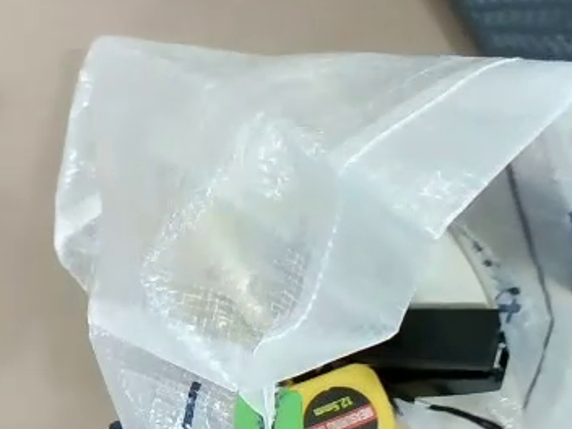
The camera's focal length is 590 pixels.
closer one? the spot at pixel x=525, y=46 / the spot at pixel x=78, y=83 spot at pixel x=78, y=83
Need the farther of the spot at pixel x=351, y=31 and the spot at pixel x=34, y=174 from the camera. spot at pixel x=351, y=31
i need the depth for the spot at pixel x=502, y=15
Report lengths in centimetres. Leave out the unit. 34.0
